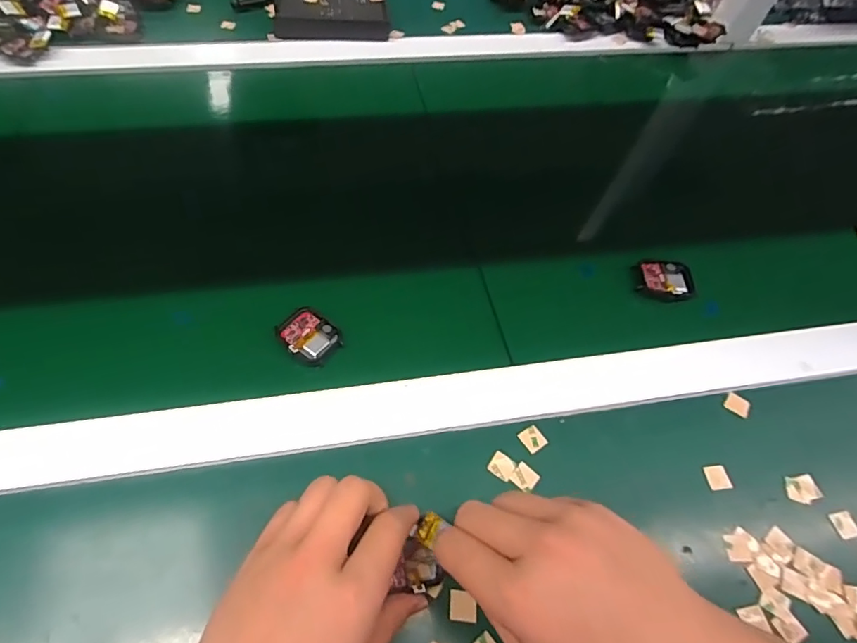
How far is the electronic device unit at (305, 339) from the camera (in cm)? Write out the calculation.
Edge pixels: (291, 314), (327, 356)
Real span ≈ 4.2 cm
Span in the image = √((327 − 291)² + (356 − 314)²) = 55 px
Focal length ≈ 490 px
Distance from the camera = focal length × real span ÷ span in the image = 490 × 4.2 ÷ 55 = 37.4 cm
